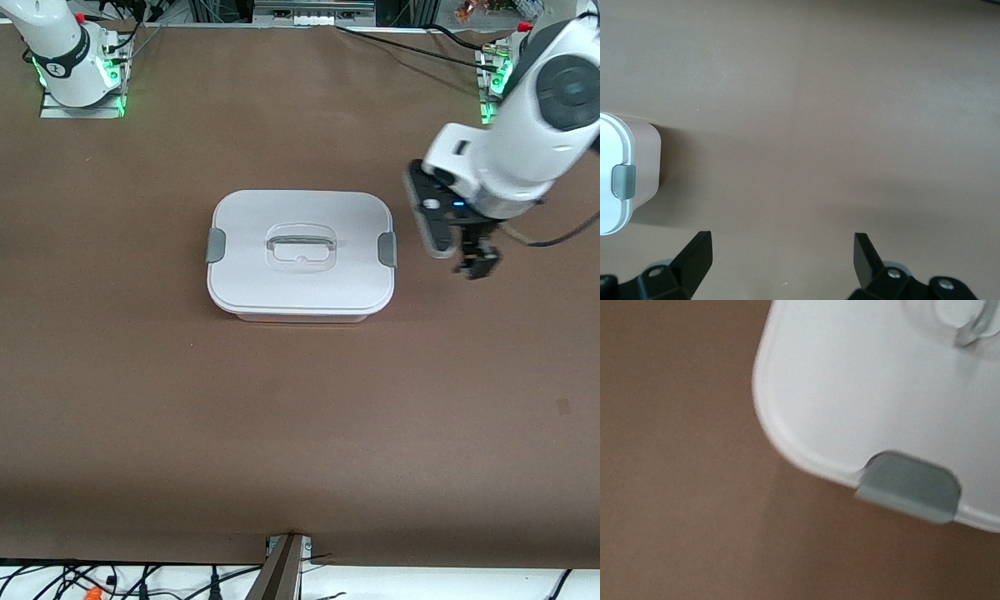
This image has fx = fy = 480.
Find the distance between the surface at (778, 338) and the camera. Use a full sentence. The depth of the surface at (778, 338) is 31.2cm.
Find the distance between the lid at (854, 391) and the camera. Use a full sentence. The depth of the lid at (854, 391) is 31.5cm.
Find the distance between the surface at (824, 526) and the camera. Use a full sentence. The depth of the surface at (824, 526) is 44.6cm.
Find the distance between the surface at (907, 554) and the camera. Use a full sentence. The depth of the surface at (907, 554) is 44.8cm.
